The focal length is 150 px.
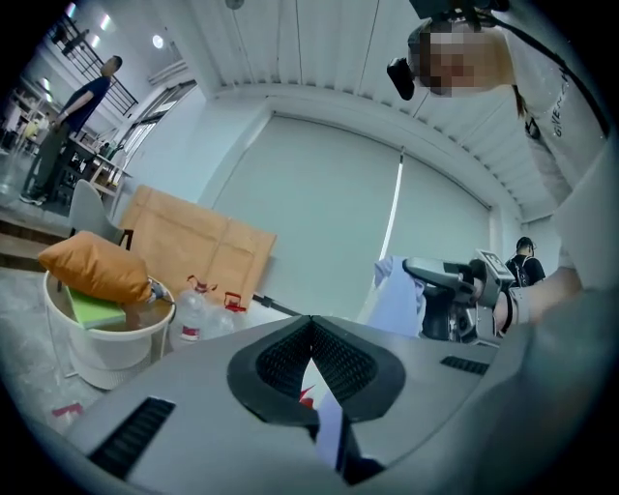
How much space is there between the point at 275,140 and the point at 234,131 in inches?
19.94

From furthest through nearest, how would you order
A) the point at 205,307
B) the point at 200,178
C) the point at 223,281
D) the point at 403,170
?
the point at 403,170, the point at 200,178, the point at 223,281, the point at 205,307

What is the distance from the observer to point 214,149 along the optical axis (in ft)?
4.29

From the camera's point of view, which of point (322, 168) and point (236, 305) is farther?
point (322, 168)

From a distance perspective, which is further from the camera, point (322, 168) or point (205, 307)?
point (322, 168)

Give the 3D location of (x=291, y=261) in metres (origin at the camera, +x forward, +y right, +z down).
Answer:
(1.322, -0.166, 0.152)

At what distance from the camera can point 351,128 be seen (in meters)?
1.57

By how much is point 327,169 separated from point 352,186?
1.076 feet

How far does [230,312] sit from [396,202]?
178.1 cm

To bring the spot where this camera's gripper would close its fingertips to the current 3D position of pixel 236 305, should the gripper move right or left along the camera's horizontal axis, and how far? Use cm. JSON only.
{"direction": "left", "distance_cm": 45.4}

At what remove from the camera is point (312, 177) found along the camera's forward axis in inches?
57.57

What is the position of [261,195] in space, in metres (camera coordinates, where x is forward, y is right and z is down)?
(1.426, -0.497, -0.509)

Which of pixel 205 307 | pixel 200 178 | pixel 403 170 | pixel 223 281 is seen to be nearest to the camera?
pixel 205 307

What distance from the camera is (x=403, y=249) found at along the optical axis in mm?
1335

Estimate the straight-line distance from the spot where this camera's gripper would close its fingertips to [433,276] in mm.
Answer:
157

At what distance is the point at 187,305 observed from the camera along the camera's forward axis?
2.380ft

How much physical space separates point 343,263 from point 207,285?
111.8cm

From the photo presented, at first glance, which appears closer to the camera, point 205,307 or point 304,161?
point 205,307

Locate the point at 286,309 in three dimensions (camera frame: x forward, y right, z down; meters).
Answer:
(1.298, -0.216, 0.613)

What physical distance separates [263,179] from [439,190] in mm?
2164

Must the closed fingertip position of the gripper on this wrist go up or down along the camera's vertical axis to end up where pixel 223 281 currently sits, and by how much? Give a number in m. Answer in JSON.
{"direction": "down", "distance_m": 0.237}

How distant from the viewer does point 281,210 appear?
55.11 inches

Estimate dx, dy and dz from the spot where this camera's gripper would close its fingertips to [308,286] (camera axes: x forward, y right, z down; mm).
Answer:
(1177, -23, 324)

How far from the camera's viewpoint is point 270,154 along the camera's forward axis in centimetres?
152.1

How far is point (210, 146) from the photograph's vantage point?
4.328ft

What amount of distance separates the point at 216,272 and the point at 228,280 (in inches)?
5.34

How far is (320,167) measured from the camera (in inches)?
58.39
